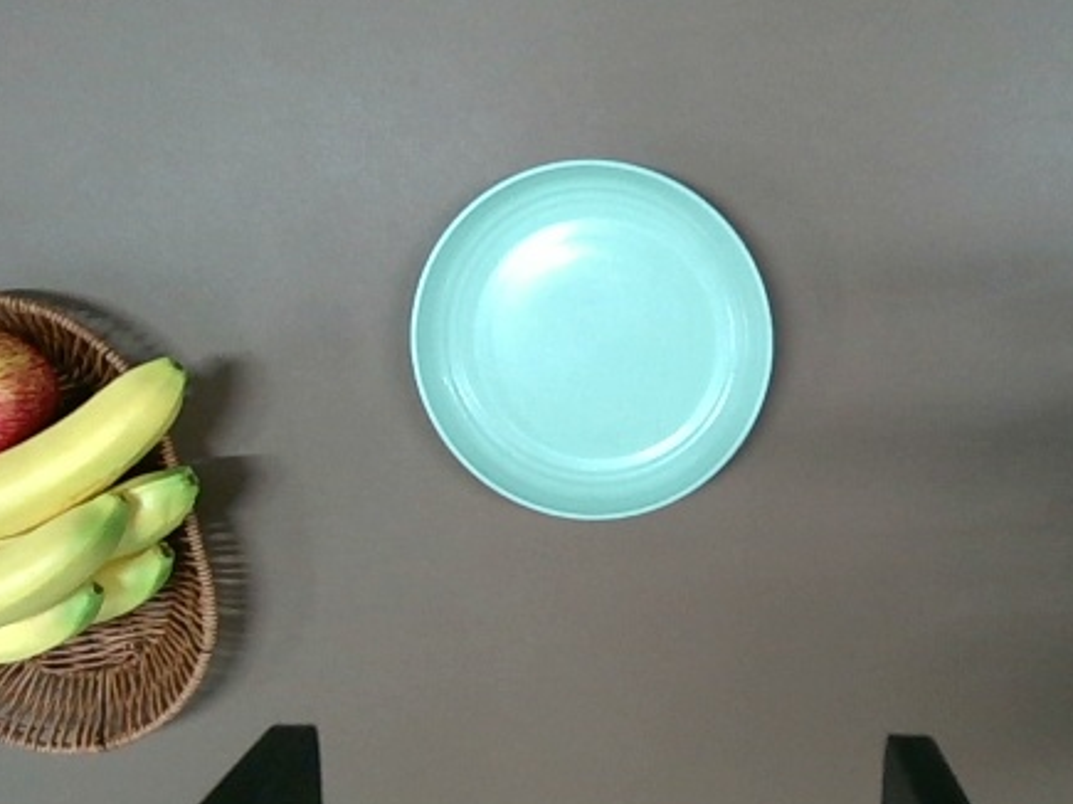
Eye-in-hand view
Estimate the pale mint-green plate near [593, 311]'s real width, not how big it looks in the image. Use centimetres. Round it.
20 cm
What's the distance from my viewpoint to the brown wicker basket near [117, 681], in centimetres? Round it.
59 cm
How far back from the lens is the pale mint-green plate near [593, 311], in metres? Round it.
0.54 m
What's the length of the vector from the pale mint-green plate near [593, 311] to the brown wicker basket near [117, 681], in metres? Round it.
0.38 m
